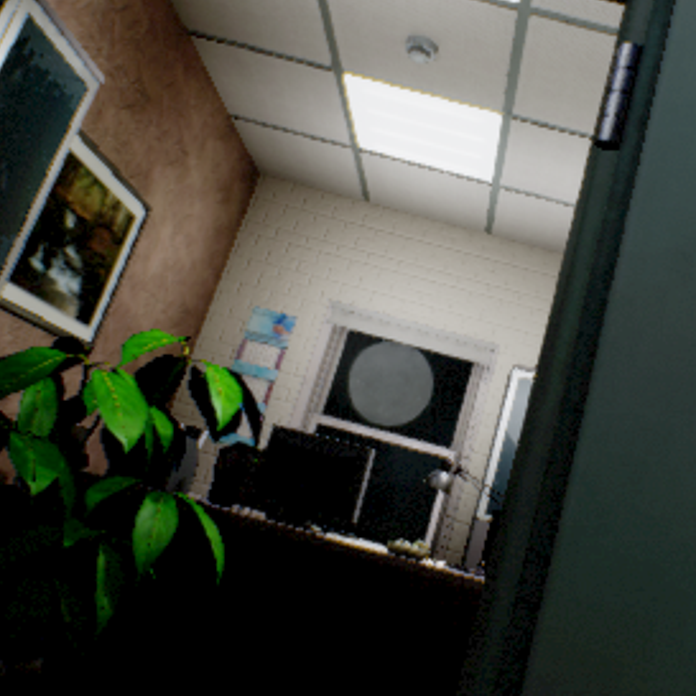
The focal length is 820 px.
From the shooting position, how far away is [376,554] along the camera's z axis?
368 cm

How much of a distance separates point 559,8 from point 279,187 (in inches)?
142

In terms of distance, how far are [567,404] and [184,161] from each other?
15.0 ft

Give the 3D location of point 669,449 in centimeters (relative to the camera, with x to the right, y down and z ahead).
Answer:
(41, 13, 100)

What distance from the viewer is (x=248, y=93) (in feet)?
17.4

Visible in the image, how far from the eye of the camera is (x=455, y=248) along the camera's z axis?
6.40 metres

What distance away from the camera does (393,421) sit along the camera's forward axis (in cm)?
636

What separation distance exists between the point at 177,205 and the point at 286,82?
1.06m

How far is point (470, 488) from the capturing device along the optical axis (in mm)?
6016

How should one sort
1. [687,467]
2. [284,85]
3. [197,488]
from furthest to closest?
[197,488] → [284,85] → [687,467]

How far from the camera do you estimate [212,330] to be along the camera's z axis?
648cm

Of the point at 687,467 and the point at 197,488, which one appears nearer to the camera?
the point at 687,467

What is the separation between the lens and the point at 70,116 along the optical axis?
295 centimetres

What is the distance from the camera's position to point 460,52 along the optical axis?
4.00m

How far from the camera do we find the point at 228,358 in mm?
6428

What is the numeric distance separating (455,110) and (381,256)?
1.99 metres

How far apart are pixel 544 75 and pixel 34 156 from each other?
2.40m

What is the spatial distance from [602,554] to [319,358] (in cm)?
535

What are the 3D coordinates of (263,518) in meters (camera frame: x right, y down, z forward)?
(-0.34, 0.74, 3.85)

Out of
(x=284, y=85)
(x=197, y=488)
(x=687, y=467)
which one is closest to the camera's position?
(x=687, y=467)

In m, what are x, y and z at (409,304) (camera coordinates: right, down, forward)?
(0.50, -0.36, 6.35)

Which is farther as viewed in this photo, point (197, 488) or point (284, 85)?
point (197, 488)
